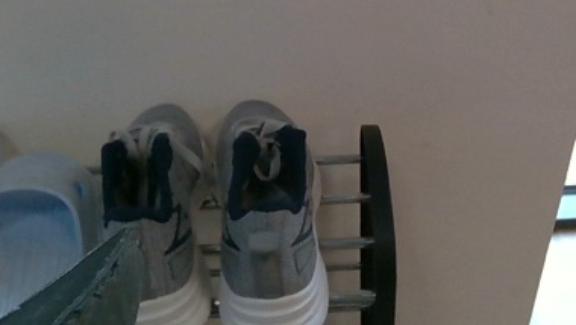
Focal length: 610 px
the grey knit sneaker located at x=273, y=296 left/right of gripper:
left
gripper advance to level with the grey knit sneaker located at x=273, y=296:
24.4 cm
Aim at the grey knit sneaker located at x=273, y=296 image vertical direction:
down
